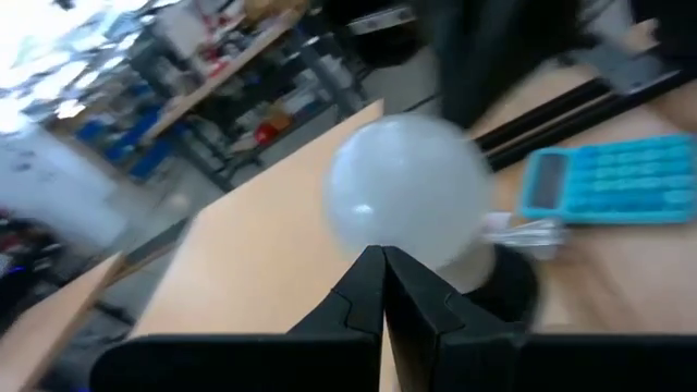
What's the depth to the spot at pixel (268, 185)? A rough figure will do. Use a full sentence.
The image puts the spot at pixel (268, 185) at a depth of 97 cm.

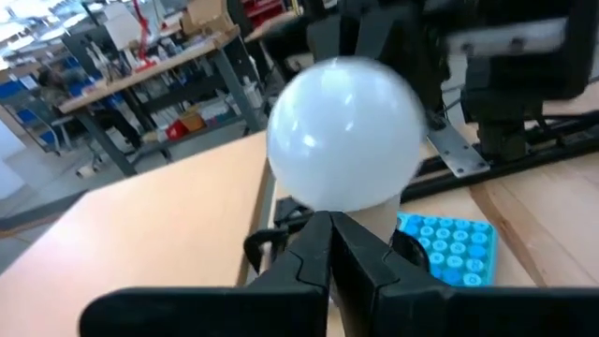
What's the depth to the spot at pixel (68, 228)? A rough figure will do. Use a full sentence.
The image puts the spot at pixel (68, 228) at a depth of 86 cm.

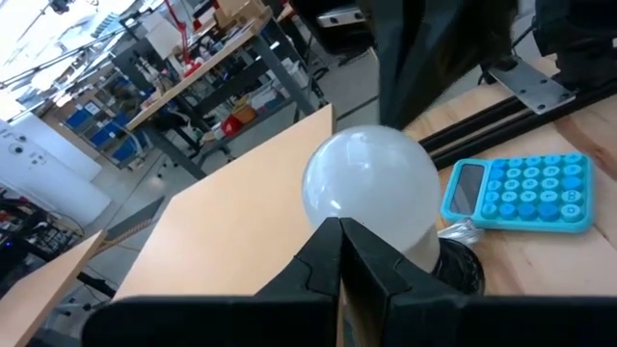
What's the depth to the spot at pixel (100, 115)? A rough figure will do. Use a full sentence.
The image puts the spot at pixel (100, 115) at a depth of 522 cm.

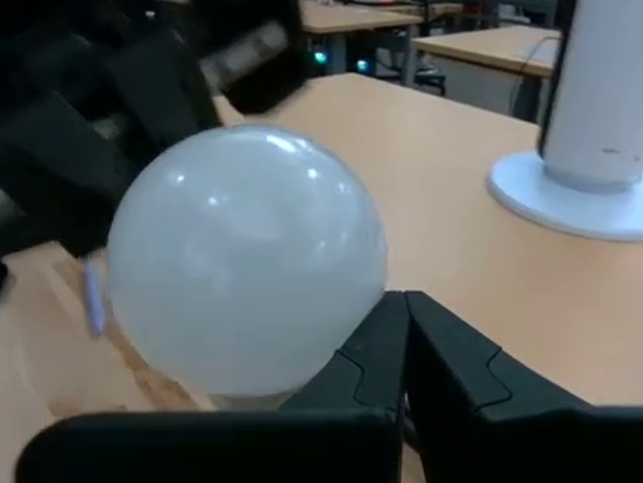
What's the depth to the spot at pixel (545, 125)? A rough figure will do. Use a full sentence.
The image puts the spot at pixel (545, 125) at a depth of 70 cm.

